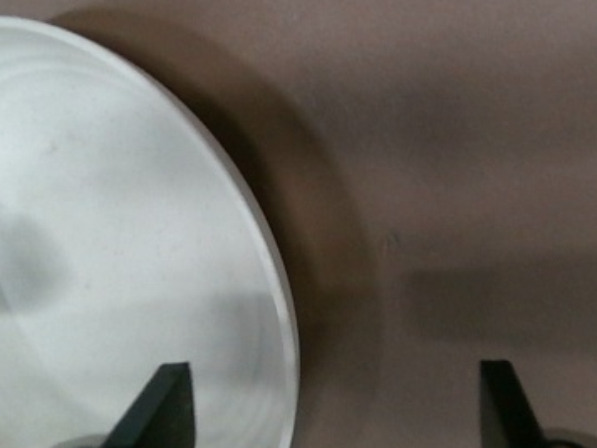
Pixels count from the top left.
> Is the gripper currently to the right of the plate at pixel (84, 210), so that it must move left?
yep
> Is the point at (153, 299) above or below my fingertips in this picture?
above
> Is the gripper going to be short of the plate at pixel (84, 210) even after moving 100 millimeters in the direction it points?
nope
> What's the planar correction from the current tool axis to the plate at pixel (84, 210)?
left by 96 millimeters, up by 29 millimeters
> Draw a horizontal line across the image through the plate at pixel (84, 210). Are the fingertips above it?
nope
